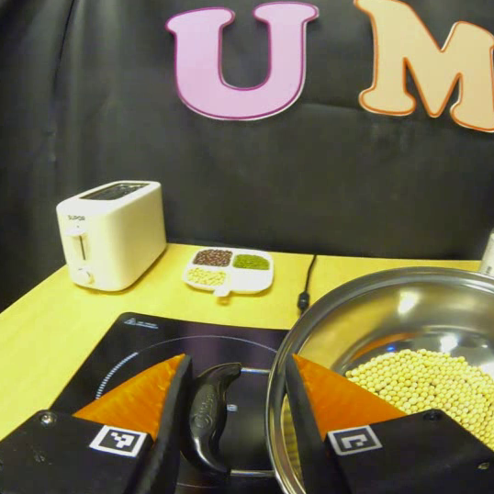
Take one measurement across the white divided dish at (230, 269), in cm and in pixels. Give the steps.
Actual size ≈ 15.2 cm
Opposite edges: (184, 269), (273, 275)
Size in the image = √((273 - 184)² + (275 - 269)²) = 89 px
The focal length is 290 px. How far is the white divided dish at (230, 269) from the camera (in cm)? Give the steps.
Depth = focal length · actual size / size in the image = 290 · 15.2 / 89 = 49.5 cm
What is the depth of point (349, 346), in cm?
18.2
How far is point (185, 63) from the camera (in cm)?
49.3
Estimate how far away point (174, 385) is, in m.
0.101
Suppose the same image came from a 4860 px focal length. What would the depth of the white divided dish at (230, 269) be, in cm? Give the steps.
Depth = focal length · actual size / size in the image = 4860 · 15.2 / 89 = 830.0 cm
